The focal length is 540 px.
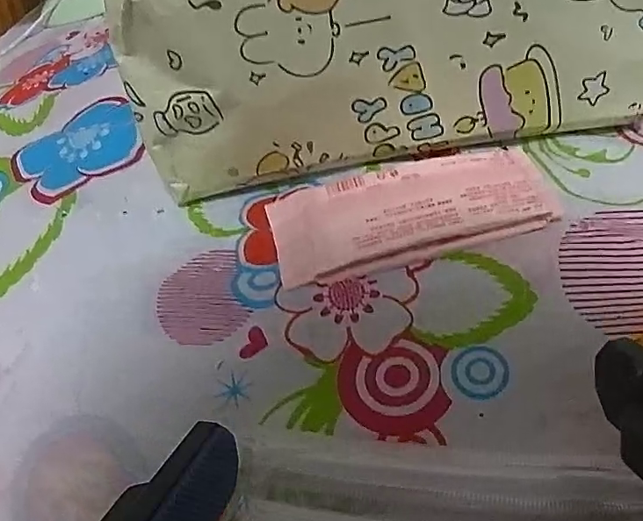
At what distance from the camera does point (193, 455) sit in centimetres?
9.9

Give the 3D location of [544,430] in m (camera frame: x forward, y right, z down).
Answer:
(0.117, 0.052, 0.041)

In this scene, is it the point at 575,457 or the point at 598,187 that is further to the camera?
the point at 598,187

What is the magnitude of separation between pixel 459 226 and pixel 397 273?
0.023 m

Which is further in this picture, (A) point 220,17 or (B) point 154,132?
(B) point 154,132

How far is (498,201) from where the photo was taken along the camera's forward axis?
0.163 m

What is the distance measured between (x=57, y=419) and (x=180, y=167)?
0.092m

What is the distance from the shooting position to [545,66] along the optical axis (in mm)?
167

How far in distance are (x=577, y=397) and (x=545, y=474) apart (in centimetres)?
2.3

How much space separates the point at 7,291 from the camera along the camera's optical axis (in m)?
0.184

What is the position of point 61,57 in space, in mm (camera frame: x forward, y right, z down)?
(362, -208, -152)

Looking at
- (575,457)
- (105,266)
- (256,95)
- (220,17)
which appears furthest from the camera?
(105,266)

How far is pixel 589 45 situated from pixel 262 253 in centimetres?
13.3

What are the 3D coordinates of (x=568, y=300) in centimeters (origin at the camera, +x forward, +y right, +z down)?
(14.2, 7.0, 1.1)

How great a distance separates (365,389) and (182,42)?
4.31 inches

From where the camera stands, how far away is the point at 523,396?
124 mm

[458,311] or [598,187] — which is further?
[598,187]

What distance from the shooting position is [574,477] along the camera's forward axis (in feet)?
0.349

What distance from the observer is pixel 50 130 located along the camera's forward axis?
0.272 metres

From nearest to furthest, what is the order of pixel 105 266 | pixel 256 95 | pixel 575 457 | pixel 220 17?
pixel 575 457, pixel 220 17, pixel 256 95, pixel 105 266

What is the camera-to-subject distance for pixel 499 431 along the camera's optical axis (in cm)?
11.9

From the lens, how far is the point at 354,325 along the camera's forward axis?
14.8cm

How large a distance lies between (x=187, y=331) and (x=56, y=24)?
43.1 cm
